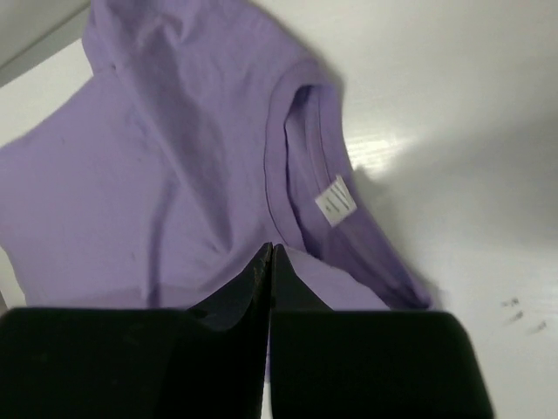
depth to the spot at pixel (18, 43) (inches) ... 15.0
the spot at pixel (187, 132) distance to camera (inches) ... 12.5
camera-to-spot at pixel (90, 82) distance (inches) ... 14.3
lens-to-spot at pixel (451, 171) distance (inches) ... 8.8
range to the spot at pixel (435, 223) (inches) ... 9.3
